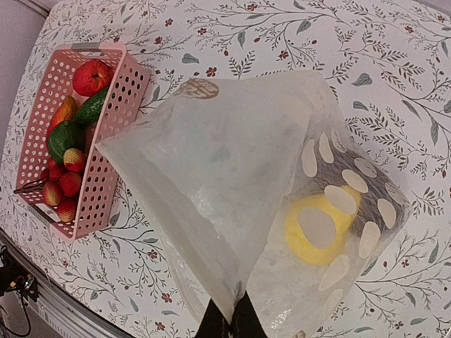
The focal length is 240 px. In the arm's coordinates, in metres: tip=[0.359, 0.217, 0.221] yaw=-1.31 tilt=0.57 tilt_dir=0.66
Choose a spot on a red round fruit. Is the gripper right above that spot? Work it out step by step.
Red round fruit: pixel (93, 77)
Spot straight below the gripper: (269, 220)
Gap right in the picture: about -0.263 m
Gap up in the picture: about 0.224 m
Picture right, in the arm's axes = (cos(yaw), sin(yaw)) = (cos(-1.31), sin(-1.31)) = (0.258, -0.966)
Picture up, in the arm's axes = (-sin(yaw), cos(yaw)) = (0.966, 0.258)
Move = gap right * picture right + gap up * picture up = -0.263 * (0.258, -0.966) + 0.224 * (0.966, 0.258) = (0.149, 0.312) m
Target = tip + move = (0.359, 0.217) + (0.149, 0.312) = (0.508, 0.529) m
Length of the move = sqrt(0.149^2 + 0.312^2) = 0.346 m
Lined up (within 0.02 m)? 0.346 >= 0.02, so no
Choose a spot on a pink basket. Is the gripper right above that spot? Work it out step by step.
Pink basket: pixel (130, 80)
Spot straight below the gripper: (269, 220)
Gap right in the picture: about -0.183 m
Gap up in the picture: about 0.199 m
Picture right, in the arm's axes = (cos(yaw), sin(yaw)) = (cos(-1.31), sin(-1.31)) = (0.258, -0.966)
Picture up, in the arm's axes = (-sin(yaw), cos(yaw)) = (0.966, 0.258)
Move = gap right * picture right + gap up * picture up = -0.183 * (0.258, -0.966) + 0.199 * (0.966, 0.258) = (0.145, 0.228) m
Target = tip + move = (0.359, 0.217) + (0.145, 0.228) = (0.504, 0.445) m
Length of the move = sqrt(0.145^2 + 0.228^2) = 0.270 m
Lined up (within 0.02 m)? 0.270 >= 0.02, so no
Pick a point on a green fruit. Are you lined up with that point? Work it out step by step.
Green fruit: pixel (66, 136)
Spot straight below the gripper: (269, 220)
Gap right in the picture: about -0.300 m
Gap up in the picture: about 0.126 m
Picture right, in the arm's axes = (cos(yaw), sin(yaw)) = (cos(-1.31), sin(-1.31)) = (0.258, -0.966)
Picture up, in the arm's axes = (-sin(yaw), cos(yaw)) = (0.966, 0.258)
Move = gap right * picture right + gap up * picture up = -0.300 * (0.258, -0.966) + 0.126 * (0.966, 0.258) = (0.044, 0.322) m
Target = tip + move = (0.359, 0.217) + (0.044, 0.322) = (0.403, 0.539) m
Length of the move = sqrt(0.044^2 + 0.322^2) = 0.325 m
Lined up (within 0.02 m)? 0.325 >= 0.02, so no
